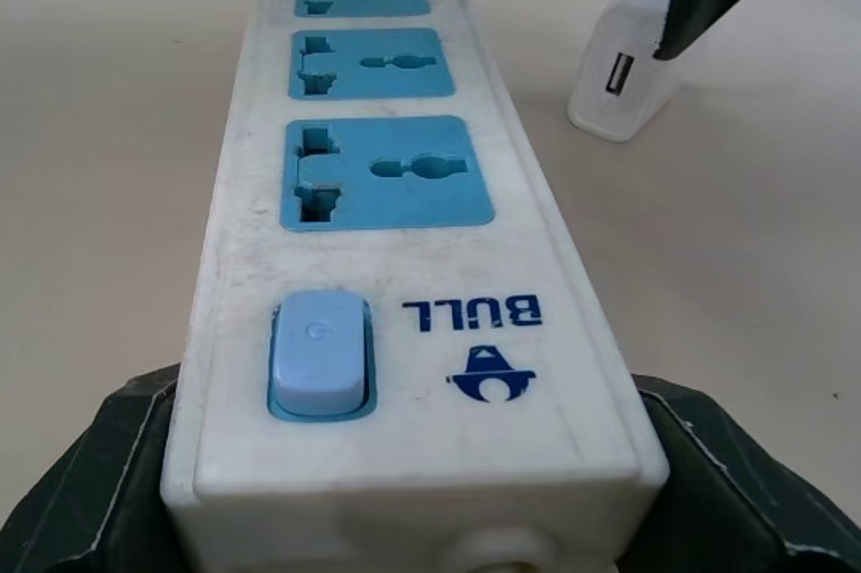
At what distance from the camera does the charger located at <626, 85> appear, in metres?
about 0.174 metres
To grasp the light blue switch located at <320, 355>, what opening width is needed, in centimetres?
about 1.1 centimetres
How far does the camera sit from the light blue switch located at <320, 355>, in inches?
about 2.7 inches
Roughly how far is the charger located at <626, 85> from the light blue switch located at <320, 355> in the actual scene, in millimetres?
about 150 millimetres
